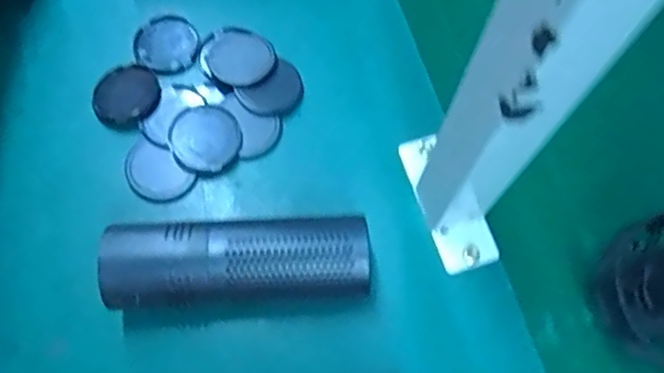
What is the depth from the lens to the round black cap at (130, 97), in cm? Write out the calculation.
Edges: (92, 97), (160, 97)
Real span across the view ≈ 5.1 cm
Span in pixels = 160 − 92 = 68 px
Focal length ≈ 610 px
Depth = focal length × real span / span in pixels = 610 × 5.1 / 68 = 45.8 cm
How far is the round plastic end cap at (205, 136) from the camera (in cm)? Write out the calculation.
Edges: (168, 140), (242, 140)
Real span across the view ≈ 5.4 cm
Span in pixels = 242 − 168 = 74 px
Depth = focal length × real span / span in pixels = 610 × 5.4 / 74 = 44.5 cm
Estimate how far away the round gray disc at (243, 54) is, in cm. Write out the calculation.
Edges: (200, 57), (277, 57)
Real span across the view ≈ 6.0 cm
Span in pixels = 277 − 200 = 77 px
Depth = focal length × real span / span in pixels = 610 × 6.0 / 77 = 47.5 cm
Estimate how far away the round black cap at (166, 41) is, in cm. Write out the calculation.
Edges: (133, 43), (200, 43)
Real span across the view ≈ 5.3 cm
Span in pixels = 200 − 133 = 67 px
Depth = focal length × real span / span in pixels = 610 × 5.3 / 67 = 48.3 cm
